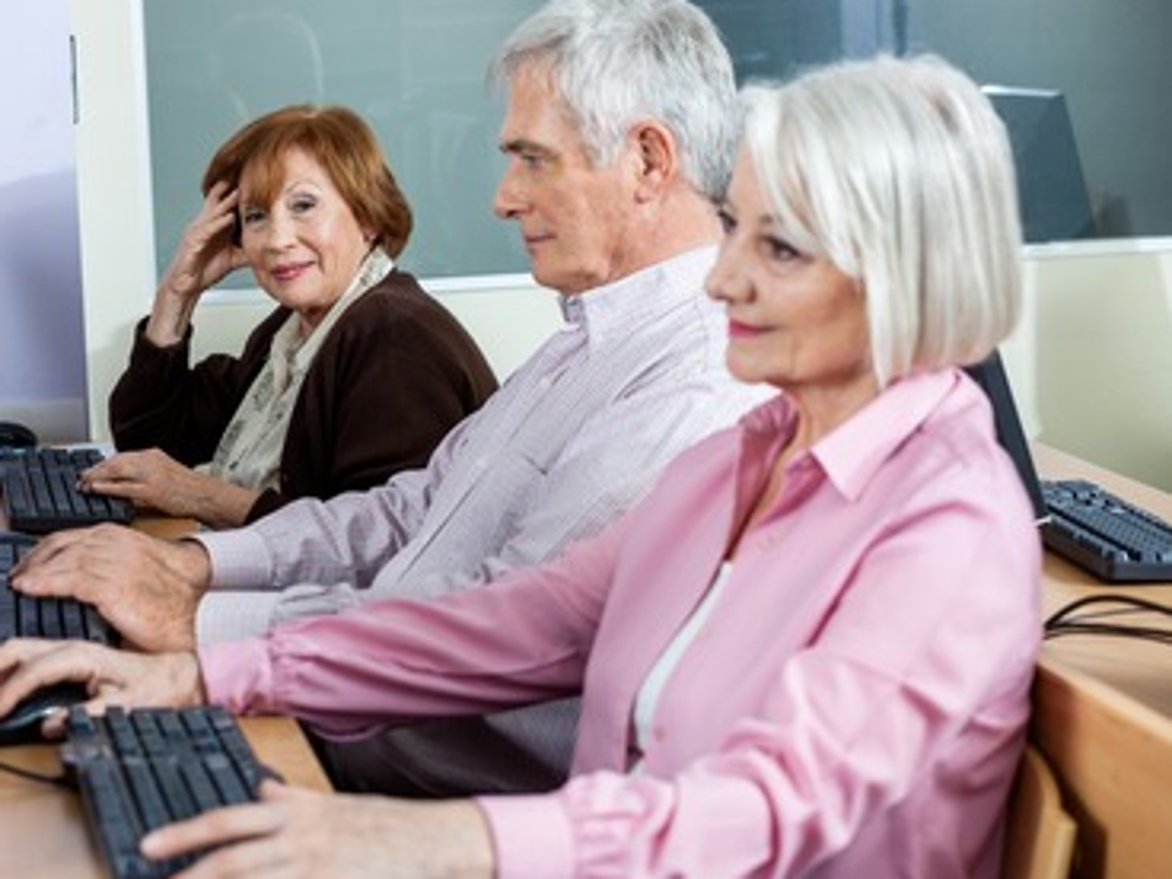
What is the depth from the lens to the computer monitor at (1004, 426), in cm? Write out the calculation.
Edges: (977, 363), (1047, 517)
Physical size across the line of sight ≈ 18.0 cm
Apparent size = √((1047 − 977)² + (517 − 363)²) = 169 px
Focal length ≈ 2260 px
Depth = focal length × physical size ÷ apparent size = 2260 × 18.0 ÷ 169 = 240.7 cm
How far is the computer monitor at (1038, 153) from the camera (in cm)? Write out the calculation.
Edges: (1021, 87), (1064, 240)
Physical size across the line of sight ≈ 27.2 cm
Apparent size = √((1064 − 1021)² + (240 − 87)²) = 159 px
Depth = focal length × physical size ÷ apparent size = 2260 × 27.2 ÷ 159 = 386.6 cm
